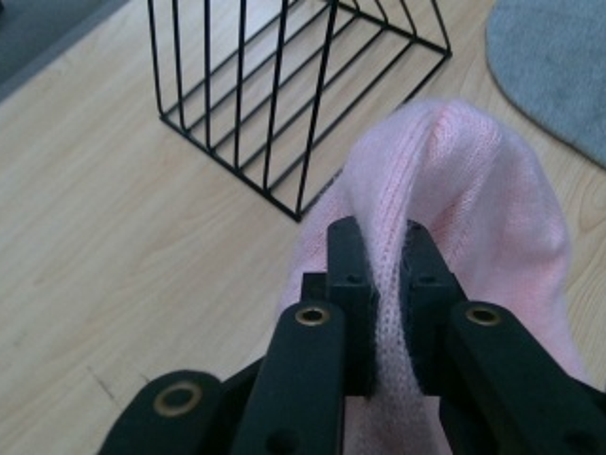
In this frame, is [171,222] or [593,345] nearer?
[593,345]

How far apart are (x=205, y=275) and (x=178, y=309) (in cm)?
2.7

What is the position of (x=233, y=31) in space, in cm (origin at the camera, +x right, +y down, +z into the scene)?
(-6.4, -18.2, 38.4)

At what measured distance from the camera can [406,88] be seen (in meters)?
0.320

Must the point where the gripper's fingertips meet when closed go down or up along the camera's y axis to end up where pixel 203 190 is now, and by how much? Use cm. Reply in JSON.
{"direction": "up", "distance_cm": 3.4}

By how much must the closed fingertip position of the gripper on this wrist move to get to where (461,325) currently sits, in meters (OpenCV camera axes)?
(0.008, 0.010, -0.044)

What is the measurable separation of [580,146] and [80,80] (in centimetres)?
42.1

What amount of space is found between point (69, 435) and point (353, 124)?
27.7 cm

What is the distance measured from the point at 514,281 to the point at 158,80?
12.39 inches

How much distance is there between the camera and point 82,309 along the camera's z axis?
11.27 inches

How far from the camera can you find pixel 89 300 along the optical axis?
0.947 feet

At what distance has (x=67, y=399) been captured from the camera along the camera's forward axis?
26.2 cm

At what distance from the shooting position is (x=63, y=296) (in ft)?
0.963

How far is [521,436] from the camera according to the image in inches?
1.82

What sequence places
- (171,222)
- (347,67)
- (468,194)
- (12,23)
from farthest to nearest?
(12,23), (347,67), (171,222), (468,194)

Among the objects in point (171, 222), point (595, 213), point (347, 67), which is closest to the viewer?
point (595, 213)

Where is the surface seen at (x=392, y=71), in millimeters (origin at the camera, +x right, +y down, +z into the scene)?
(74, -128, 330)

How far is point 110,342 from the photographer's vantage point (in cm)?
27.3

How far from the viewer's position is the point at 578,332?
8.83 inches

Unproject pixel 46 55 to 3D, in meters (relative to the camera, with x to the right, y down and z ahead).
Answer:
(-0.816, -0.548, 1.355)

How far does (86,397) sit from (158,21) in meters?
0.341

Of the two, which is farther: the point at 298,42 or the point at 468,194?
the point at 298,42

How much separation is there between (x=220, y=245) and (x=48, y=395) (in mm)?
139

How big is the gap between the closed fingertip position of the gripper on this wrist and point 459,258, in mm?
49

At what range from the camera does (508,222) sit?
156mm

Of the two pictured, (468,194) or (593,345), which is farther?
(593,345)

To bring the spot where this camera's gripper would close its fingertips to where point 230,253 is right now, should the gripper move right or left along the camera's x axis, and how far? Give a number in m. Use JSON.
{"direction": "left", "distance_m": 0.068}
